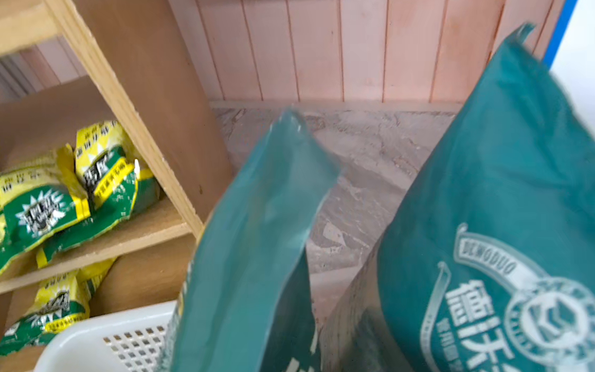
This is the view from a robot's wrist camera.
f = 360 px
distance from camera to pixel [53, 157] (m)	0.293
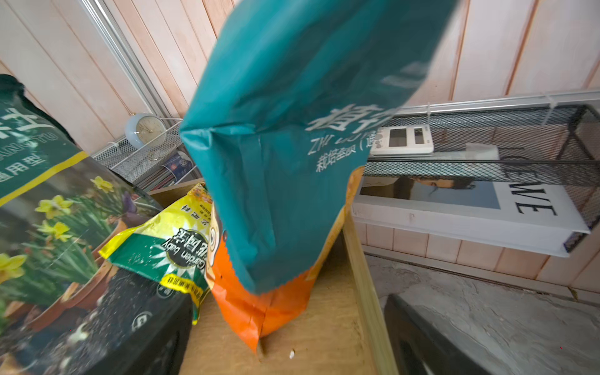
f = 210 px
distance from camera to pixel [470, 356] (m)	0.396
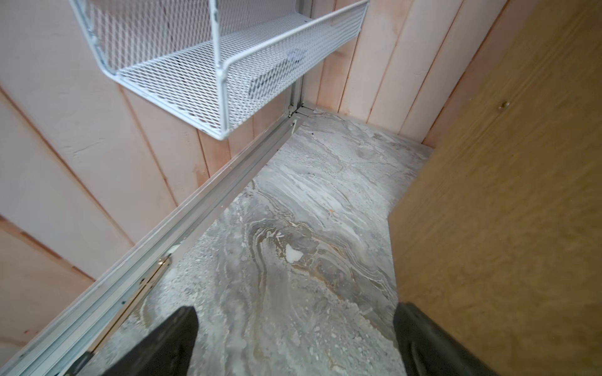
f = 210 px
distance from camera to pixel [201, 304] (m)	0.196
